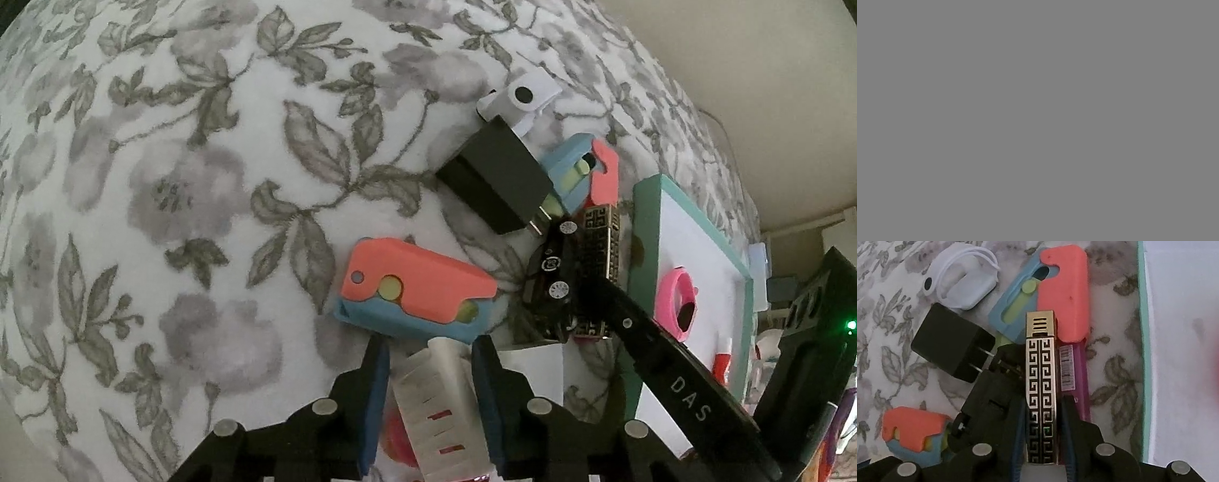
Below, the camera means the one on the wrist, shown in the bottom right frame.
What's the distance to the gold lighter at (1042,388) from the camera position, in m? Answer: Around 0.118 meters.
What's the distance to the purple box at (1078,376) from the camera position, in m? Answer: Around 0.133 meters.
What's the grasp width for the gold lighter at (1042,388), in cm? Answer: Roughly 1.5 centimeters.
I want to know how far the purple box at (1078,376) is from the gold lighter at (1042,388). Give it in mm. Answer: Estimated: 25 millimeters.
